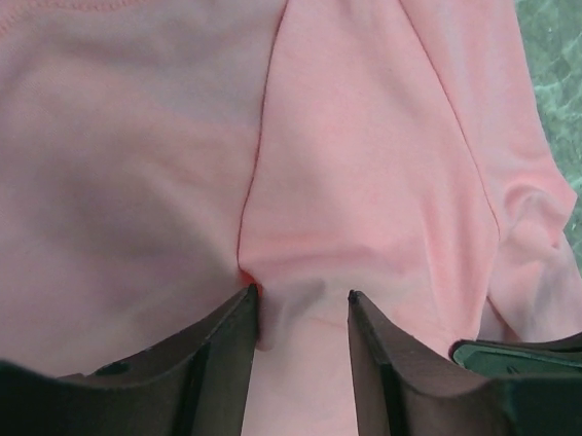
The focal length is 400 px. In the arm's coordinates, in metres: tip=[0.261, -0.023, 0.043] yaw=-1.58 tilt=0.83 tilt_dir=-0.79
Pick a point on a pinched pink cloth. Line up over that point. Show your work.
Pinched pink cloth: pixel (190, 149)
Spot straight below the gripper: (266, 274)
Gap right in the picture ≈ -0.026 m
Gap up in the picture ≈ 0.052 m
Picture right, in the arm's axes = (cos(yaw), sin(yaw)) = (cos(-1.58), sin(-1.58)) = (-0.009, -1.000)
Picture up, in the arm's axes = (-sin(yaw), cos(yaw)) = (1.000, -0.009)
Move = gap right · picture right + gap up · picture up = -0.026 · (-0.009, -1.000) + 0.052 · (1.000, -0.009) = (0.052, 0.026) m
Target = tip + move = (0.261, -0.023) + (0.052, 0.026) = (0.313, 0.003) m
Distance to move = √(0.052² + 0.026²) = 0.058 m
Lined up already (within 0.02 m)? 0.058 ≥ 0.02, so no
